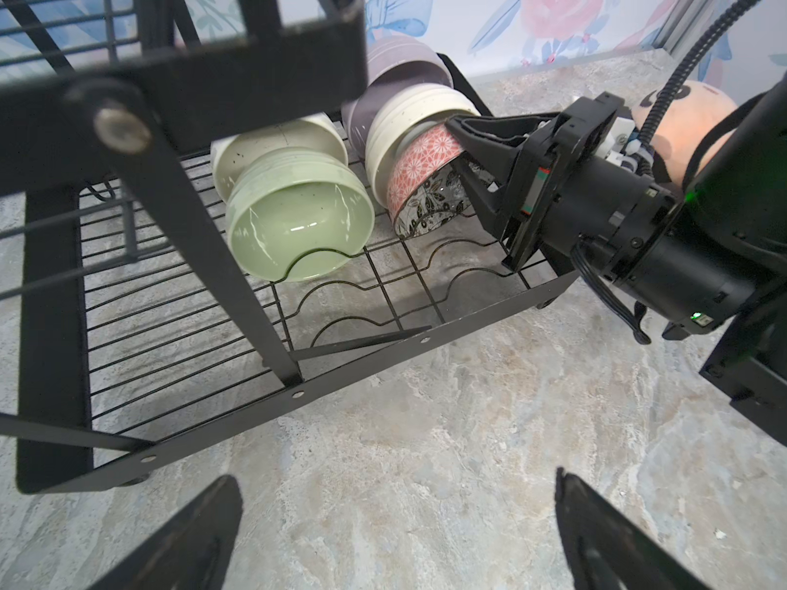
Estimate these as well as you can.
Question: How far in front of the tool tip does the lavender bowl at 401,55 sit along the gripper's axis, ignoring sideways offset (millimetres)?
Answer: Approximately 279 mm.

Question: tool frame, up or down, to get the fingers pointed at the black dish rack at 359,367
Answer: Down.

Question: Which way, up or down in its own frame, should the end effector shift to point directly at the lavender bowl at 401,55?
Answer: Up.

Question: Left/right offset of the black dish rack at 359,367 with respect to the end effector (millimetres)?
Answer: Left by 30 mm.

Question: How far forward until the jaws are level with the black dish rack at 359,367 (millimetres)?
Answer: Approximately 128 mm.

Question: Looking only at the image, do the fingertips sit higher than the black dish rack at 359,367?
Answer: No.

